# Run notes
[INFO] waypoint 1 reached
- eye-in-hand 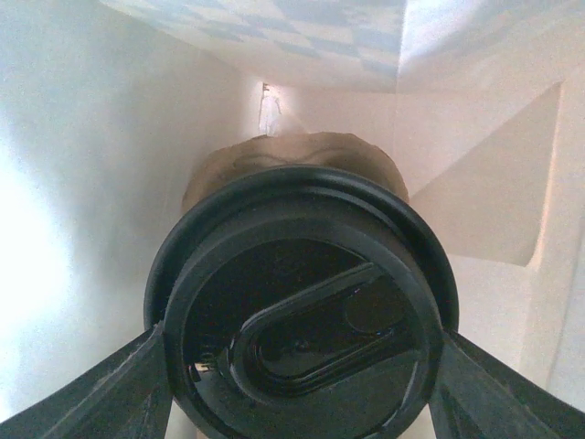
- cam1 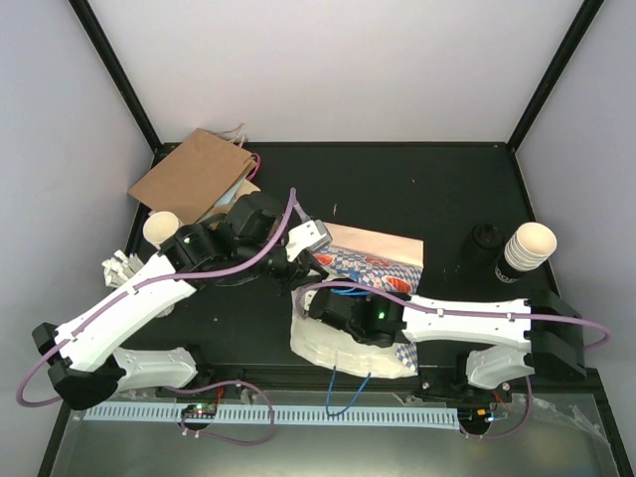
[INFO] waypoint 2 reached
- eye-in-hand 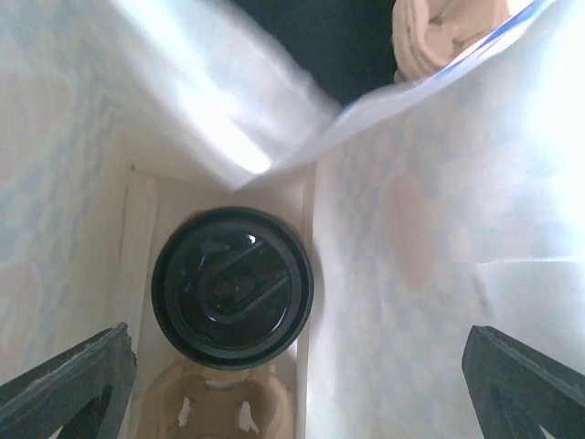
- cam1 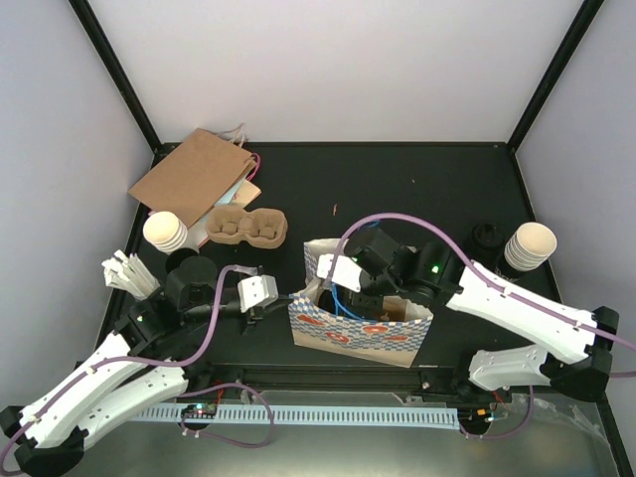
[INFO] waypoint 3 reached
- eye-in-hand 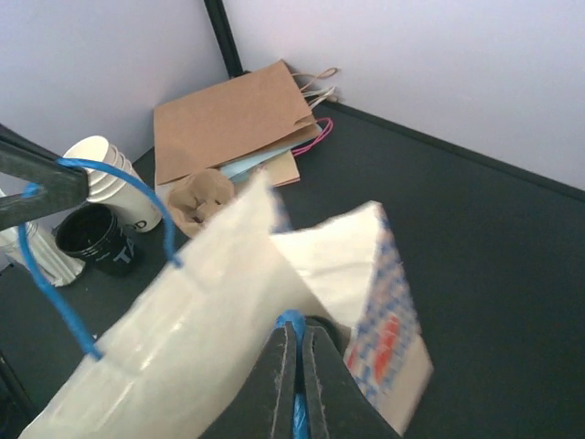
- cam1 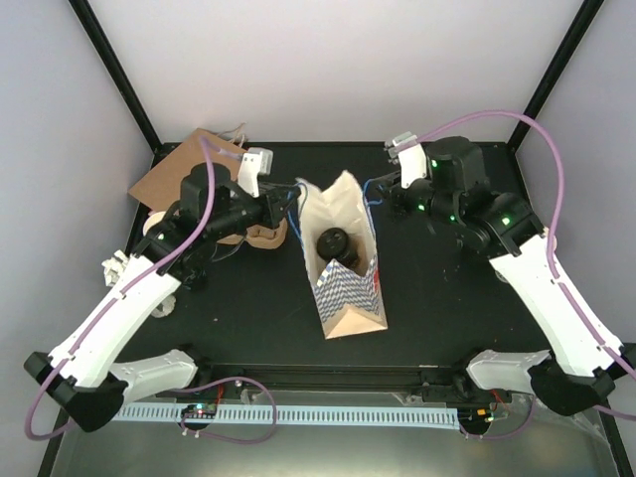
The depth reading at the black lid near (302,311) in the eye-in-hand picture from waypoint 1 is 8.5 cm.
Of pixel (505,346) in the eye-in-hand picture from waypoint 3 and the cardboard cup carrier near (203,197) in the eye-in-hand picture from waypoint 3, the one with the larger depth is the cardboard cup carrier near (203,197) in the eye-in-hand picture from waypoint 3.
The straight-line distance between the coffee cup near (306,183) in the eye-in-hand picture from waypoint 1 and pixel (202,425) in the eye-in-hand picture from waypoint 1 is 6.5 cm.
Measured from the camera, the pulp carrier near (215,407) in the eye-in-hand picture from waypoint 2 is 29.7 cm away.
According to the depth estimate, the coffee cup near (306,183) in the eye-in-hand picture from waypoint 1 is 8.9 cm from the camera.
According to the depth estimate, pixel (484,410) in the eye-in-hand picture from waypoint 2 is 8.4 cm from the camera.
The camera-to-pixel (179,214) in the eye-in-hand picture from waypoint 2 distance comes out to 30.6 cm.
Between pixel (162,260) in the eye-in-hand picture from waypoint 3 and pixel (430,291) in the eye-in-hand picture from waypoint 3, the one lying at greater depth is pixel (162,260) in the eye-in-hand picture from waypoint 3.
